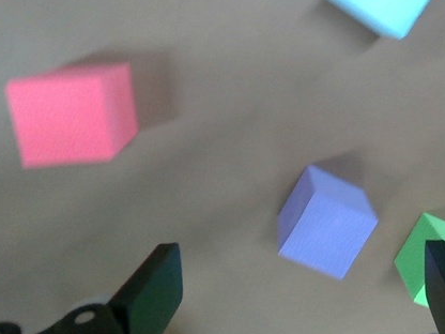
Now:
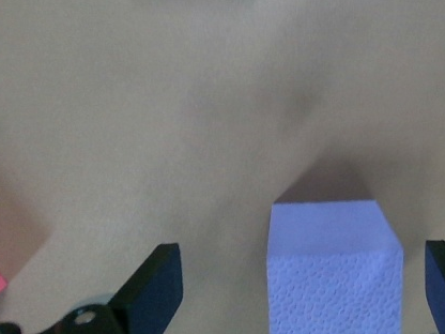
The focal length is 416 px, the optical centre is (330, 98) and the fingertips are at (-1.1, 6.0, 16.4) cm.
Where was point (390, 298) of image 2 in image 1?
[360, 240]
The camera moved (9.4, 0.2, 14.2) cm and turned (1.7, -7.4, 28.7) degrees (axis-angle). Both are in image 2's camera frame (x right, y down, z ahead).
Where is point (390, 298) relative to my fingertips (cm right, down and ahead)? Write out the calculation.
Match in image 1: (360, 240)
Lens distortion: small
Corrected for the turn = (360, 240) rotated by (-1.7, 7.4, -28.7) degrees = (484, 211)
Shift in x = 484 - 390 = 94 px
Pixels from centre = 484 - 330 = 154 px
Depth = (focal length × move right - pixels from centre × move ahead) / shift = (416 × 9.4 - 154 × 14.2) / 94 = (3910.4 - 2186.8) / 94 = 1723.6 / 94 = 18.3 cm
Right of the camera = (x - centre x) × depth / focal length = (390 - 330) × 18.3 / 416 = 2.6 cm
Down from the camera = (y - centre y) × depth / focal length = (298 - 98) × 18.3 / 416 = 8.8 cm
Offset = (right, down, depth) - fingertips = (2.6, 8.8, 18.3) - (-1.1, 6.0, 16.4) = (3.7, 2.8, 1.9) cm
Between the fingers? no
